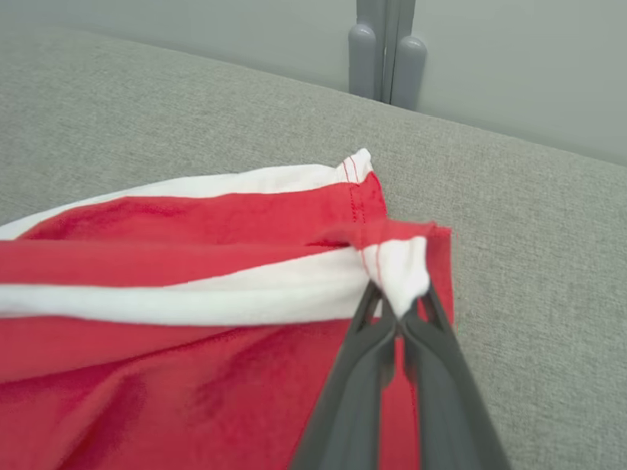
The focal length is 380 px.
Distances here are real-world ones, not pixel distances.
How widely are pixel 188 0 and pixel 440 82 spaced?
0.384 metres

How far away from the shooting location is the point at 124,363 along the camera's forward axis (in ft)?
0.554

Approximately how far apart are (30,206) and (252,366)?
15.3cm

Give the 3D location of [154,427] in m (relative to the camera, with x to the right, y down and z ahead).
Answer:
(-0.062, 0.076, 0.159)

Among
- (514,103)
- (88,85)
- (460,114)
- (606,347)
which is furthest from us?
(460,114)

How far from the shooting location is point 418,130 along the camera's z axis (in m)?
0.254

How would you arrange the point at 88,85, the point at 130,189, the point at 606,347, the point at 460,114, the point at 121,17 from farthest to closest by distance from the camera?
the point at 121,17 → the point at 460,114 → the point at 88,85 → the point at 130,189 → the point at 606,347

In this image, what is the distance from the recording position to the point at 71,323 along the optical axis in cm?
17.0

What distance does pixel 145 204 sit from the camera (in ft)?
0.695

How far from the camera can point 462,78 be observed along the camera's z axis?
49.6 centimetres

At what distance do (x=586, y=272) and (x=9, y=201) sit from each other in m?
0.317

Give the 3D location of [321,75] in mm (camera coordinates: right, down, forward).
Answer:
(13, -248, 595)

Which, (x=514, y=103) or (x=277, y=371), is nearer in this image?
(x=277, y=371)

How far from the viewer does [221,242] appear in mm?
201

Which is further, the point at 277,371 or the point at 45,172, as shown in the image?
the point at 45,172

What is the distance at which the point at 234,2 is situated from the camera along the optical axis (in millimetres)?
554

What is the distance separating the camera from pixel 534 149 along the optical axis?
244 millimetres

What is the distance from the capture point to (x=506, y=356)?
6.60 inches

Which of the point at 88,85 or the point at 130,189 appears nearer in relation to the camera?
the point at 130,189

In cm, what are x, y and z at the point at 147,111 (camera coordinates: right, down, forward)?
(-10.5, -7.9, 26.3)

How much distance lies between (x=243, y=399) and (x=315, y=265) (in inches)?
2.44

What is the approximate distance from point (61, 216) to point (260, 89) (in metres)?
0.147

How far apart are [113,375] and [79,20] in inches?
29.78
